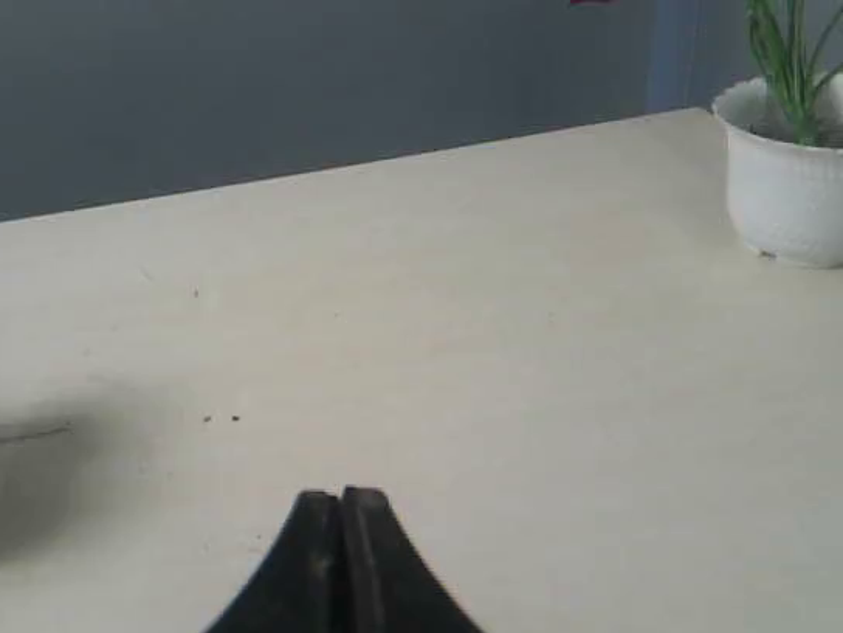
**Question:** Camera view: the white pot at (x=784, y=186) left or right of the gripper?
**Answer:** Right

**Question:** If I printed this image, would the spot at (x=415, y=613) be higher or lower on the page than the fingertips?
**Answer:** Lower

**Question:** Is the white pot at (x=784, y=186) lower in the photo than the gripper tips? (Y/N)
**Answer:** N

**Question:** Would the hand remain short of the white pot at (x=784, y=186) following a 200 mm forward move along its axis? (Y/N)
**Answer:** Y

